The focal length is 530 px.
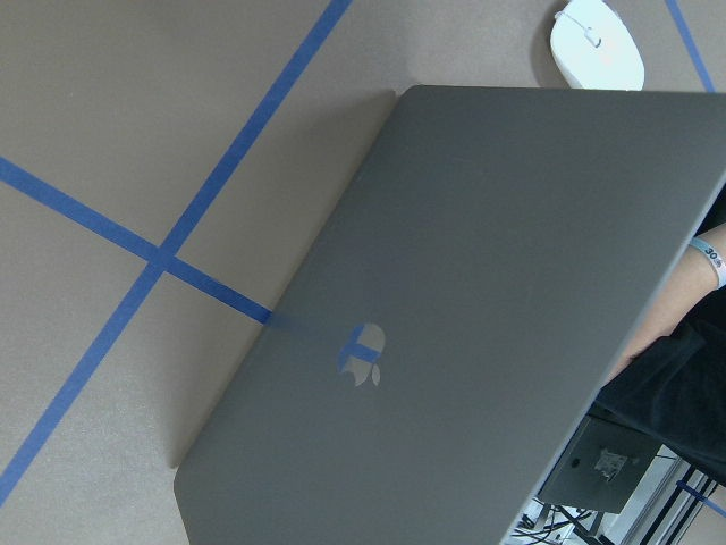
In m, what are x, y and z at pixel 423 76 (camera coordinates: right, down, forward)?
(0.040, -0.131, 0.350)

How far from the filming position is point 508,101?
0.868ft

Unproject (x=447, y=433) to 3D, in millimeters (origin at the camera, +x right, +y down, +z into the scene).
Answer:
(33, 62, 207)

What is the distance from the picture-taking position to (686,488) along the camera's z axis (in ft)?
2.950

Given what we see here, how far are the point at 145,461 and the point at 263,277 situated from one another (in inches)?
5.48

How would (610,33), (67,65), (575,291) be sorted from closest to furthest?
(575,291) < (67,65) < (610,33)

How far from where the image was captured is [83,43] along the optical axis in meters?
0.254

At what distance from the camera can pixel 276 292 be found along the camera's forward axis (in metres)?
0.345

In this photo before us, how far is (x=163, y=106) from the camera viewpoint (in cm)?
27.9

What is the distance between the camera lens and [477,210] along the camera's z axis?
0.815 ft

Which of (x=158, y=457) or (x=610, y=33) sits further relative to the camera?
(x=610, y=33)

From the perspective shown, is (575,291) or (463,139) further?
(463,139)

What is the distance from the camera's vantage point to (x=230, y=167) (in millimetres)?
306

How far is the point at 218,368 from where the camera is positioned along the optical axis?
34.1 centimetres

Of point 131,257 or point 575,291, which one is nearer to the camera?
point 575,291

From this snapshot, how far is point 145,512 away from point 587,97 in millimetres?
356

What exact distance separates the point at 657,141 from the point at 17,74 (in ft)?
0.914

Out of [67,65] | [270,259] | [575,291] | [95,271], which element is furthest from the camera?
[270,259]

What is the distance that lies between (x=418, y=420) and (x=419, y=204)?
11.6 cm

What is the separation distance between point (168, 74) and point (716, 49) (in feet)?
1.617

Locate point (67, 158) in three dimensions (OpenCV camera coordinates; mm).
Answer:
(-149, -59, 265)

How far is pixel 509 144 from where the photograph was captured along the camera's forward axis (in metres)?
0.251

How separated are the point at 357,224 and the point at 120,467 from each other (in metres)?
0.212
